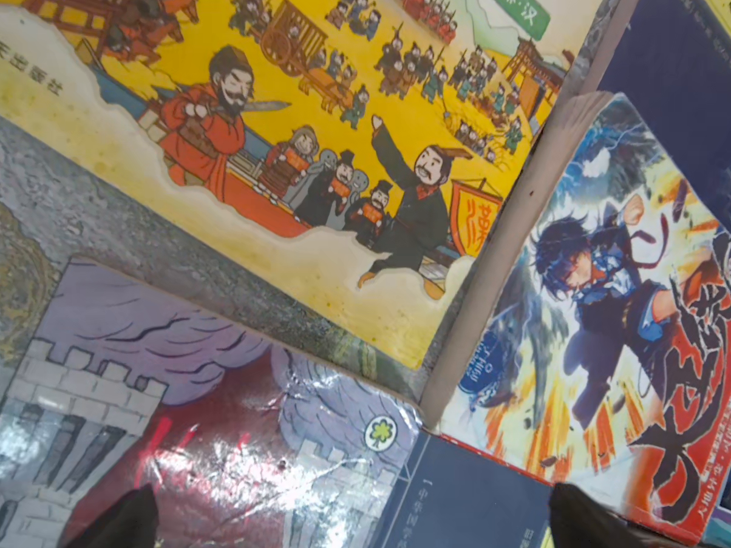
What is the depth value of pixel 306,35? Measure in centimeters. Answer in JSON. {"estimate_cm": 14.0}
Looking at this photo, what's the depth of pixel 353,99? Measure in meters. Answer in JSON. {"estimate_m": 0.147}
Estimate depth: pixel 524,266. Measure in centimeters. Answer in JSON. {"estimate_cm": 17.0}
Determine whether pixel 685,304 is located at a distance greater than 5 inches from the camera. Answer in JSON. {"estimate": true}
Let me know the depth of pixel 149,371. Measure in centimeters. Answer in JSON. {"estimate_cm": 12.7}
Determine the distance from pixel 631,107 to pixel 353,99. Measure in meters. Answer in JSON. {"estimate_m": 0.113}
